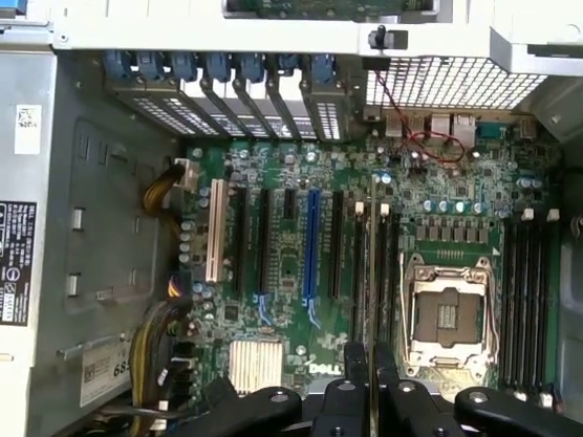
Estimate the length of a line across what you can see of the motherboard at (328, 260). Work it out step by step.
Actual size ≈ 31.5 cm
Opposite edges: (179, 260), (557, 260)
Apparent size = 557 − 179 = 378 px
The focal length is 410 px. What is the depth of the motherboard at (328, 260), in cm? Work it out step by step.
Depth = focal length × actual size ÷ apparent size = 410 × 31.5 ÷ 378 = 34.2 cm
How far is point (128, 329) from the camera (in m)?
0.297
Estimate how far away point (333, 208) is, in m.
0.344
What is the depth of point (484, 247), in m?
0.344
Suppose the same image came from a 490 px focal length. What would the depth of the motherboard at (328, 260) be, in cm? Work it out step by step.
Depth = focal length × actual size ÷ apparent size = 490 × 31.5 ÷ 378 = 40.8 cm
